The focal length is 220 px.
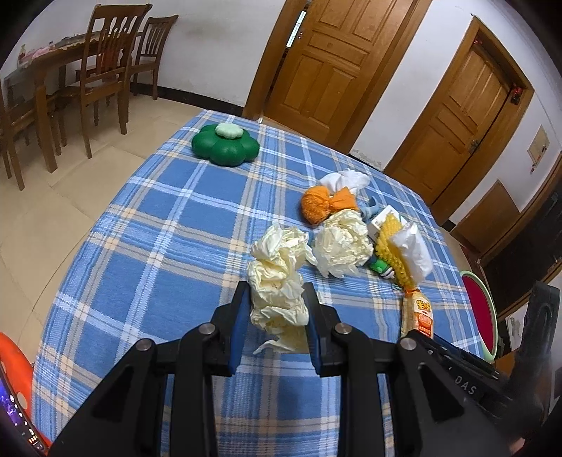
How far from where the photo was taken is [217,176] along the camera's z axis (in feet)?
0.810

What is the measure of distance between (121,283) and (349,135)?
184.7cm

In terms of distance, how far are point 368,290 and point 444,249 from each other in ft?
0.931

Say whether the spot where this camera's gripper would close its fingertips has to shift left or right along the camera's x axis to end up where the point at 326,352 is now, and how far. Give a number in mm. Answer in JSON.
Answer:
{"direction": "right", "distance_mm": 18}

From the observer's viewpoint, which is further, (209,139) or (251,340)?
(209,139)

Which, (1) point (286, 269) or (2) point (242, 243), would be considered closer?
(1) point (286, 269)

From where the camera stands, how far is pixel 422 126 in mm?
1343

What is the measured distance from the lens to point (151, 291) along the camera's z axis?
140 mm

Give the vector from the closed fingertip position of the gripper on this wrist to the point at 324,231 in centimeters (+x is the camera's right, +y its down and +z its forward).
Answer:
(4.2, -3.6, 6.5)

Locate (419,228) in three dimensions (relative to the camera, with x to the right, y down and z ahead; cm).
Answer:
(27.0, -0.8, 35.1)

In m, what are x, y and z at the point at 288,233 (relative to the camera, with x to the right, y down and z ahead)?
(0.006, 0.001, 0.134)

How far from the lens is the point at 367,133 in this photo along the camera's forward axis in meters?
1.539

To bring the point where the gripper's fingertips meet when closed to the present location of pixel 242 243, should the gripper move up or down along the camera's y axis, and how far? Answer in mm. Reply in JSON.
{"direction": "up", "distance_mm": 24}

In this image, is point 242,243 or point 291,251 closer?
point 291,251

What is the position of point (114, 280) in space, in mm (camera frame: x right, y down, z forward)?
(-129, 38, 131)

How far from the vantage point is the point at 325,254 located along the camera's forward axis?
18.8 cm

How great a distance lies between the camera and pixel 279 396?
0.121 metres

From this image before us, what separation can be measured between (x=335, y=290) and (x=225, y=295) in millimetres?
105

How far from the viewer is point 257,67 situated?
137.2 cm

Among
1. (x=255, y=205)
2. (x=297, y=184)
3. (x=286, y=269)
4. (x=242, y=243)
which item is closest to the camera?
(x=286, y=269)

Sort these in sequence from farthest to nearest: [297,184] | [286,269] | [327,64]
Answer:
1. [327,64]
2. [297,184]
3. [286,269]

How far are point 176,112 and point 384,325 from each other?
2.034 metres

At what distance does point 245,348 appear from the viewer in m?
0.139

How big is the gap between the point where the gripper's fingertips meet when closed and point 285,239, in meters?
0.031

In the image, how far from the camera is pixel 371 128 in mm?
1504

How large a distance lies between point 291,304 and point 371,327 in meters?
0.129

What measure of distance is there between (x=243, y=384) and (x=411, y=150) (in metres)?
2.230
